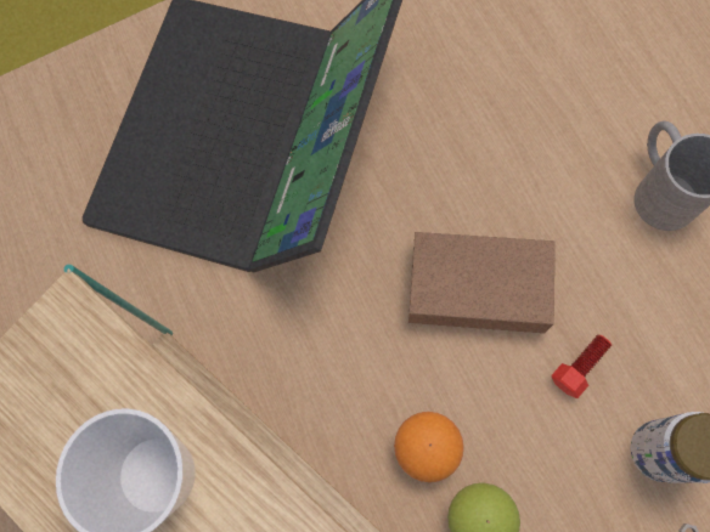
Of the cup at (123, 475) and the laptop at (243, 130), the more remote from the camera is the laptop.
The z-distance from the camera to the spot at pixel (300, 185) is 31.2 inches.
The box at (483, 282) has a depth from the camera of 31.5 inches.
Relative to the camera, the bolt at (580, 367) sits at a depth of 31.4 inches.
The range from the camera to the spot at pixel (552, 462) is 31.3 inches.
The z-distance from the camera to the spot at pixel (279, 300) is 33.8 inches.
